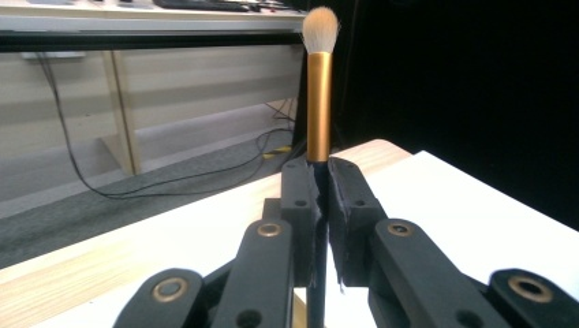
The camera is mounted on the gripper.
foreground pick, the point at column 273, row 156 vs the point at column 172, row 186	the point at column 172, row 186
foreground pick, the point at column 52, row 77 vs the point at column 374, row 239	the point at column 374, row 239
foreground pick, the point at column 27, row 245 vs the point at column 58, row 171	the point at column 27, row 245
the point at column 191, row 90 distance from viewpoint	1.41 meters
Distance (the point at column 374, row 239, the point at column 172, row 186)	1.48 meters
